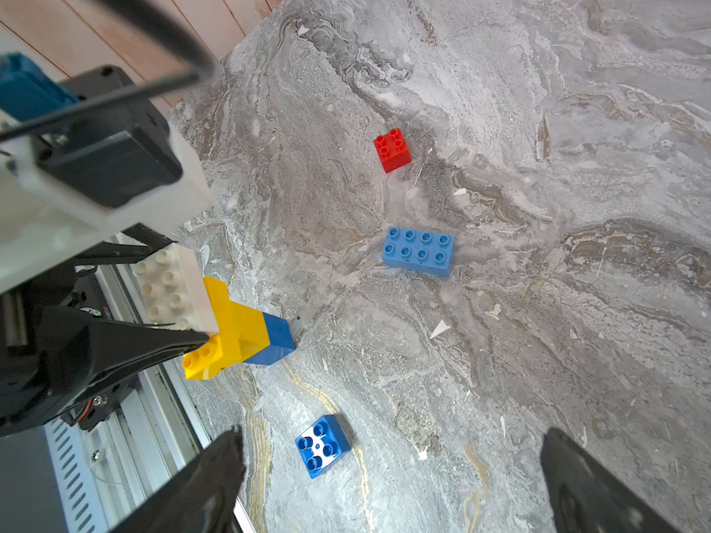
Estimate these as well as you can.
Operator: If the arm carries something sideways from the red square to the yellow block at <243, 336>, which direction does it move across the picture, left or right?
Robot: left
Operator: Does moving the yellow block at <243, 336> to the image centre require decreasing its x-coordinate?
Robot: no
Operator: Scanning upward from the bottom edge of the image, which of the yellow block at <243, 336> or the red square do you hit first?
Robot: the yellow block
